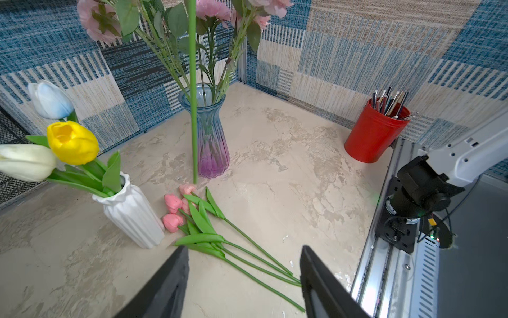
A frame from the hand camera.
To line the gripper up with the yellow tulip seen at [73, 142] in its own frame, it must move 29 mm up.
Depth aside, aligning with the bloom seen at [53, 106] needs a move of 217 mm left and 42 mm up.
Relative to the jaws, the side-to-side position of the white vase is 187 mm left.
Only counting the approach direction, the bloom seen at [53, 106] is forward of the fingertip plane by 140 mm.
The Euclidean distance from the gripper fingertips to the pink tulip seen at [172, 220] is 345 mm.
